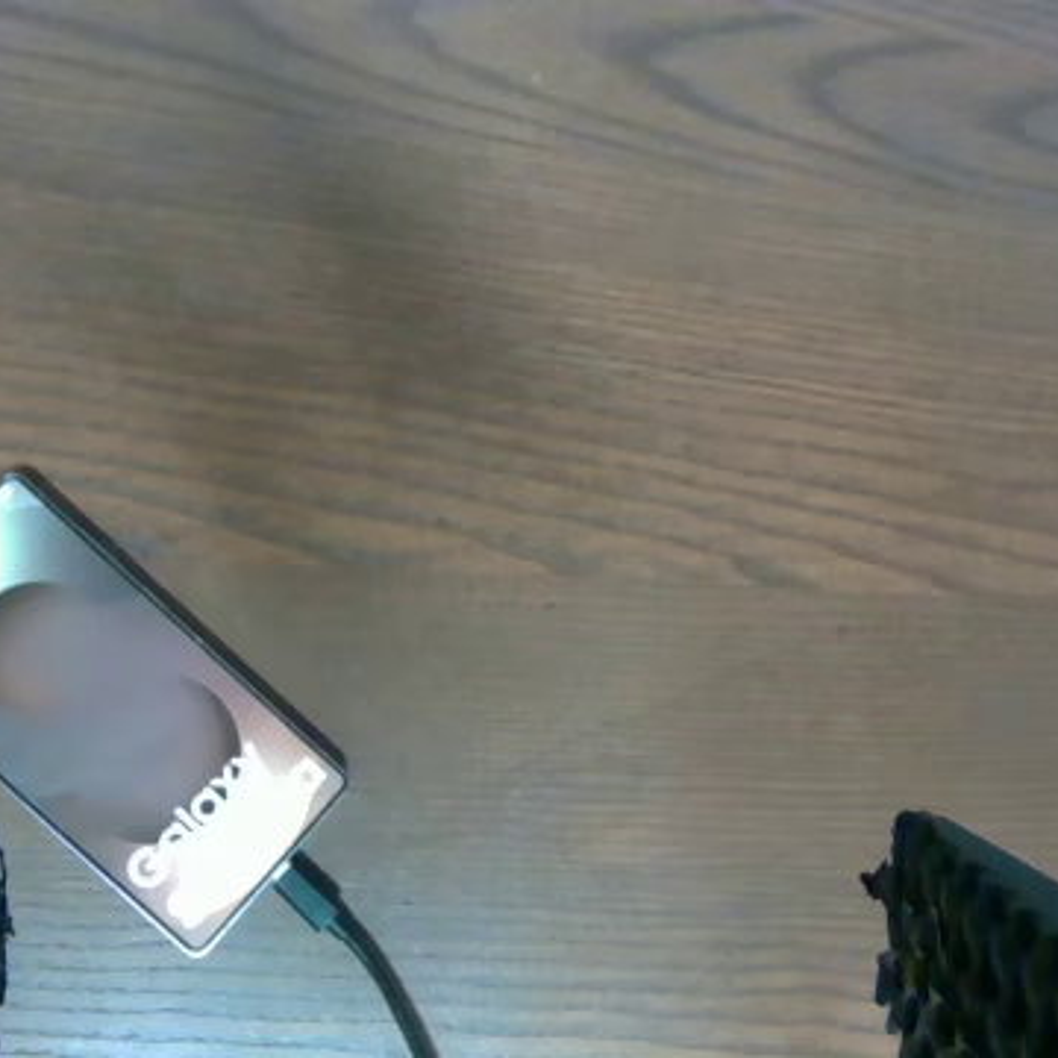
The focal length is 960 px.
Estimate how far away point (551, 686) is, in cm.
37.2
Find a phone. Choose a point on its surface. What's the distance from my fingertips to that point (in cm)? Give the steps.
Where the fingertips would meet: at (459, 868), depth: about 9.5 cm
Phone: at (33, 642), depth: about 32.9 cm
Forward = object depth - fingertip depth = 32.9 - 9.5 = 23.4 cm
Right of the fingertips: about -15.0 cm
Down from the fingertips: about 0.5 cm
Total distance = sqrt(forward^2 + right^2 + down^2) = sqrt(23.4^2 + (-15.0)^2 + 0.5^2) = 27.8 cm
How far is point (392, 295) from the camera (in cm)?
39.6
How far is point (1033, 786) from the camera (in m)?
0.404
